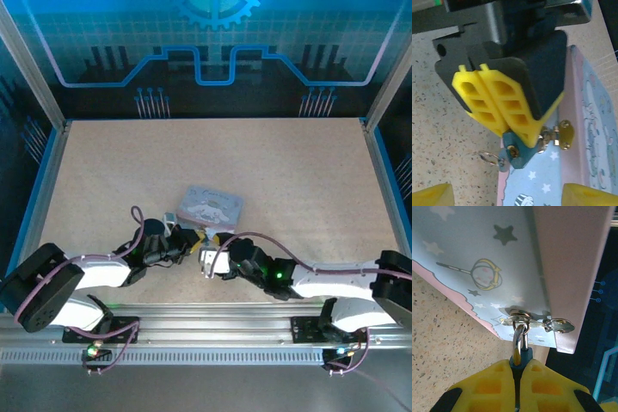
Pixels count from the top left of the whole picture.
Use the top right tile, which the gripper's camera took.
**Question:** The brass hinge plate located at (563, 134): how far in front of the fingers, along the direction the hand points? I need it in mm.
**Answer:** 68

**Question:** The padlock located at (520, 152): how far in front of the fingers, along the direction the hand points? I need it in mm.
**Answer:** 36

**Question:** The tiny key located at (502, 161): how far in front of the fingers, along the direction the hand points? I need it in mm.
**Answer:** 36

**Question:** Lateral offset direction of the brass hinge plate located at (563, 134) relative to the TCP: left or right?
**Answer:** right

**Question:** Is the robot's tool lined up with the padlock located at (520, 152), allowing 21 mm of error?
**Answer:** yes

